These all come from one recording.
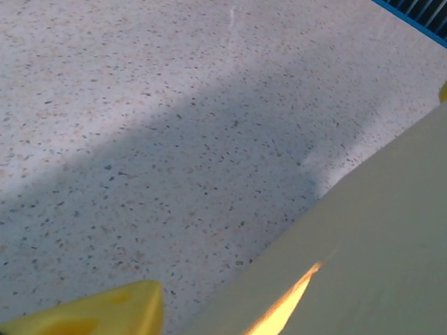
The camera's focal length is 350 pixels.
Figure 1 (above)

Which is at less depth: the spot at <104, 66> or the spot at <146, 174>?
spot at <146, 174>
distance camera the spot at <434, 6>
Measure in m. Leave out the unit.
0.527
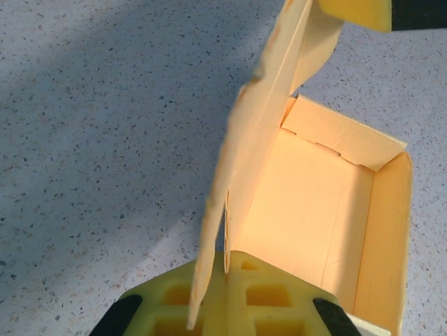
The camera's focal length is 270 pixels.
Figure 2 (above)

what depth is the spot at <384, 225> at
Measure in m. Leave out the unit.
0.212
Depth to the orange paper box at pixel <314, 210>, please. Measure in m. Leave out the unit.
0.228
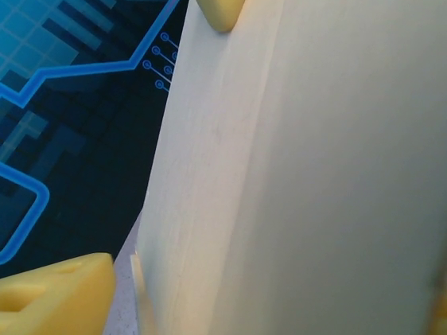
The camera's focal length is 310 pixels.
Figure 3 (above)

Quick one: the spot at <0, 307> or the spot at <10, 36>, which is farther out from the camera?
spot at <10, 36>
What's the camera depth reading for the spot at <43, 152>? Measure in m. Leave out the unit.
0.482
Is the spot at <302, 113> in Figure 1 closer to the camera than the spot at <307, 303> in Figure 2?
No.
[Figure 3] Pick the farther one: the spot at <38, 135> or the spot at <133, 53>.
spot at <133, 53>
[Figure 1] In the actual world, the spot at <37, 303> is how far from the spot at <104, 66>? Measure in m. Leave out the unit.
0.188
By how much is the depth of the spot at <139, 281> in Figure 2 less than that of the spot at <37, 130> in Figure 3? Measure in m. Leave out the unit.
0.288
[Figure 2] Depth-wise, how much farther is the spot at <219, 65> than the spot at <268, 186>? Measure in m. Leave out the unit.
0.042
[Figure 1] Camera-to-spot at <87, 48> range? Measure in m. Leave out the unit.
0.301
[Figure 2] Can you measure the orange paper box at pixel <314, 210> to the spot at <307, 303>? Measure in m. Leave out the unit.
0.177
